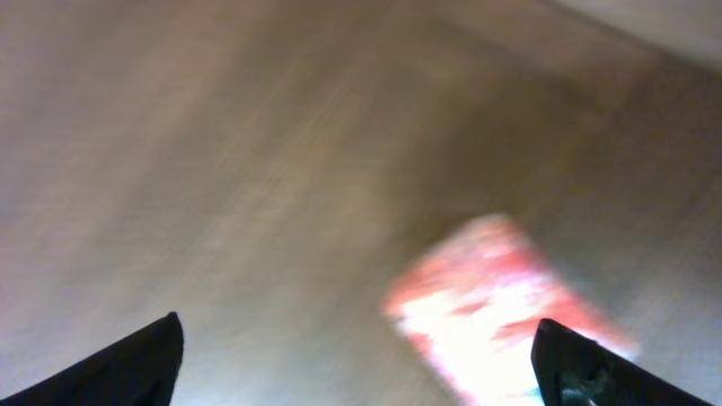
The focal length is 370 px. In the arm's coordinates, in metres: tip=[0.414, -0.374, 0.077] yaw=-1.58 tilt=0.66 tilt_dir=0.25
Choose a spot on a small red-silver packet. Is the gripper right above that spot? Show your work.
Small red-silver packet: pixel (469, 327)
Where the gripper would land: (391, 311)
Gap right in the image ≈ 0.036 m
Gap up in the image ≈ -0.006 m
Image right, in the arm's axes = (cos(yaw), sin(yaw)) = (cos(-1.58), sin(-1.58)) = (-0.009, -1.000)
Image up, in the arm's axes = (-sin(yaw), cos(yaw)) = (1.000, -0.009)
Move = gap right * image right + gap up * image up = 0.036 * (-0.009, -1.000) + (-0.006) * (1.000, -0.009) = (-0.006, -0.036) m
Target = tip + move = (0.414, -0.374) + (-0.006, -0.036) = (0.408, -0.410) m
Distance to move = sqrt((-0.006)^2 + (-0.036)^2) = 0.036 m
Lined up (within 0.02 m)? 0.036 >= 0.02, so no
